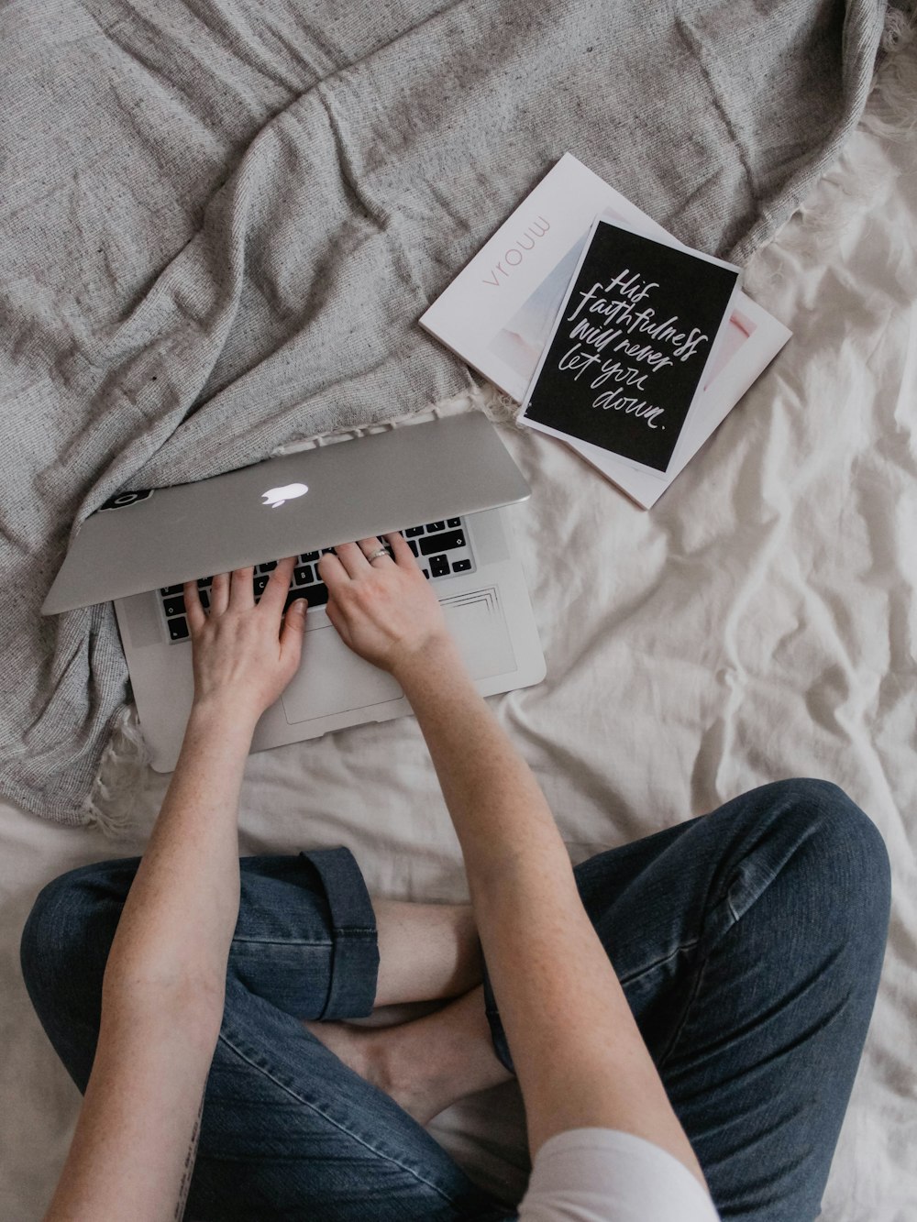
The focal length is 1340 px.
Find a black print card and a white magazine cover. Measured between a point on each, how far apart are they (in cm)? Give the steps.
Black print card: pixel (630, 344), depth ≈ 114.8 cm
White magazine cover: pixel (537, 292), depth ≈ 115.0 cm
Difference in the image plane ≈ 9.1 cm
Depth difference = 115.0 - 114.8 = 0.2 cm
Total distance = √(difference in the image plane² + depth difference²) = √(9.1² + 0.2²) = 9.1 cm
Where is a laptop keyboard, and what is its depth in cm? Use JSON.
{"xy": [308, 584], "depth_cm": 109.4}
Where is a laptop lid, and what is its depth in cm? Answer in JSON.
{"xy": [288, 507], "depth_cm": 104.4}
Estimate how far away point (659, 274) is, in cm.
114.8
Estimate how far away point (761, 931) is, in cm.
97.1
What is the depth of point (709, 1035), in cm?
96.6
